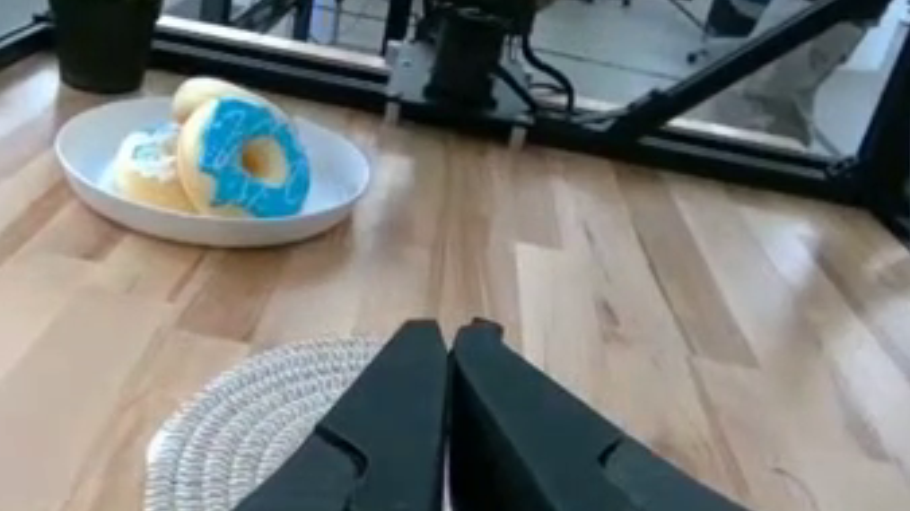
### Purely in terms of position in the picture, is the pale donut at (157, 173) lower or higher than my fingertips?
higher

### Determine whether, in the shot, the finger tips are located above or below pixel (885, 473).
above

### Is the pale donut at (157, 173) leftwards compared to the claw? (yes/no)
yes

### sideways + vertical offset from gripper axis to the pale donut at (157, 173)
13.4 cm left, then 8.5 cm down

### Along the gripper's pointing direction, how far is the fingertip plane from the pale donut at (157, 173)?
36.4 cm

